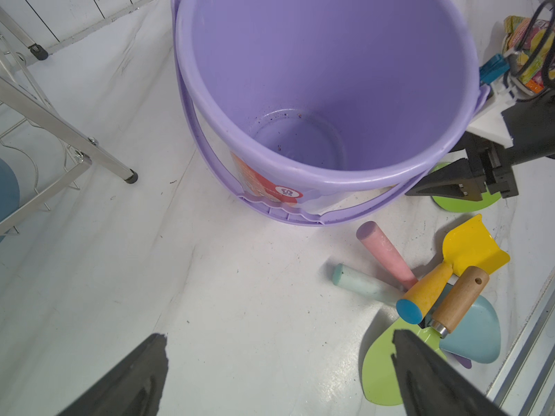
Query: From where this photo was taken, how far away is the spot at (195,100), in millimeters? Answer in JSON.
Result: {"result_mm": 125}
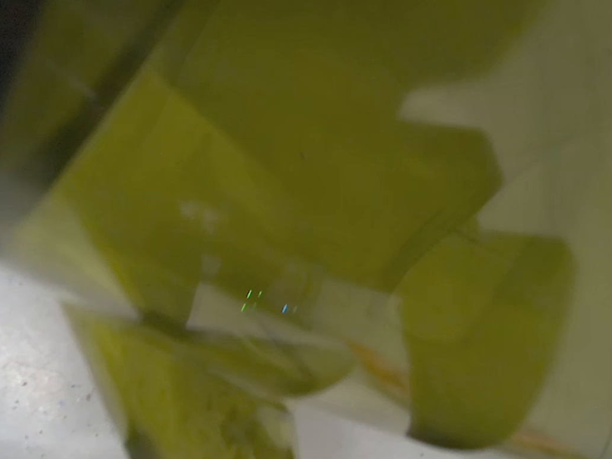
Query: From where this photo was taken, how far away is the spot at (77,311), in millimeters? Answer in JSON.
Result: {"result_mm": 98}
